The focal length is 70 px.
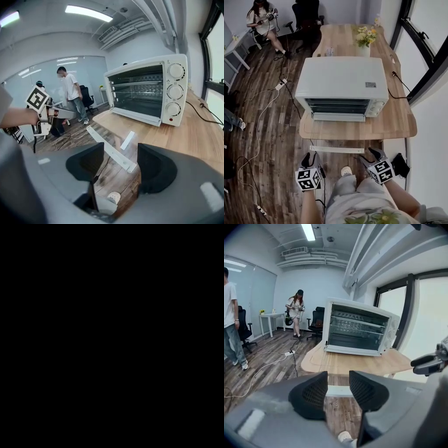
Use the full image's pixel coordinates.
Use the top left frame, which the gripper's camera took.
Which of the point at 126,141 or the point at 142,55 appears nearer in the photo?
the point at 126,141

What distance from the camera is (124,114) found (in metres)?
0.370

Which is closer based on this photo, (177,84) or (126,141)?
(177,84)

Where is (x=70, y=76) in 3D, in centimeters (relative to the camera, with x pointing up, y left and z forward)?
(81.8, 98.8, 132.7)

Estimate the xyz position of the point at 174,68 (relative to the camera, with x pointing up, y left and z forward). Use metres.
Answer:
(0.127, -0.173, 0.115)

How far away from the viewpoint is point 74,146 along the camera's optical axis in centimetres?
117.1

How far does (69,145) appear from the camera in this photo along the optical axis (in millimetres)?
1217

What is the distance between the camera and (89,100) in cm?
248.1

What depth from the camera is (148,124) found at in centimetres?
26.6

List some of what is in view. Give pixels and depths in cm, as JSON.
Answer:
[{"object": "lowered door", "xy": [137, 117], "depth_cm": 30.3}]

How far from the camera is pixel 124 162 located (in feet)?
0.534

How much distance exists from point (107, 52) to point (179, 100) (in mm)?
3881

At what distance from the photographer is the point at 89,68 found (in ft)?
8.104

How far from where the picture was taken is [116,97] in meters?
0.460

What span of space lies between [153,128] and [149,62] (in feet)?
0.835

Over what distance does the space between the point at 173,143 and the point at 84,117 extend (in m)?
1.976

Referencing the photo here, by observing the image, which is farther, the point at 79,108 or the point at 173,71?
the point at 79,108

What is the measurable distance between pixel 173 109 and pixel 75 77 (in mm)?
2956
